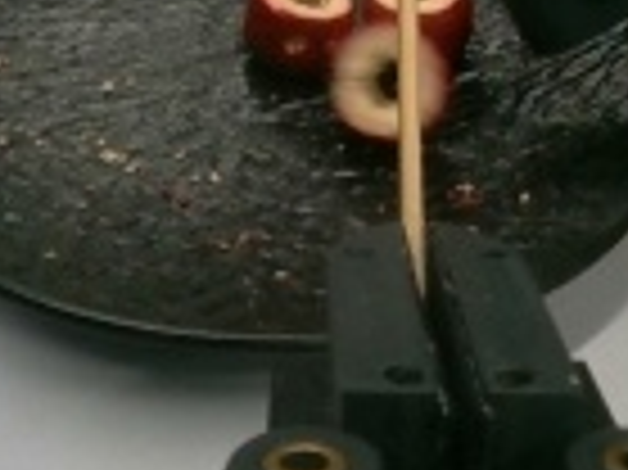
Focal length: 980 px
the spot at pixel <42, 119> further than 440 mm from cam No
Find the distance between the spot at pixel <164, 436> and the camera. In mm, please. Around 190 mm
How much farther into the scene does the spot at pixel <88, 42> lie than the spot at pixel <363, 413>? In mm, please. Around 189 mm
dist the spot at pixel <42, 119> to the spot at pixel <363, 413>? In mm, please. Around 182 mm
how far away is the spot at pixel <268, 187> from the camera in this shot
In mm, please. Around 233 mm
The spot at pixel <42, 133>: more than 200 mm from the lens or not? Yes
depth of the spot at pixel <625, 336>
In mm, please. Around 219 mm
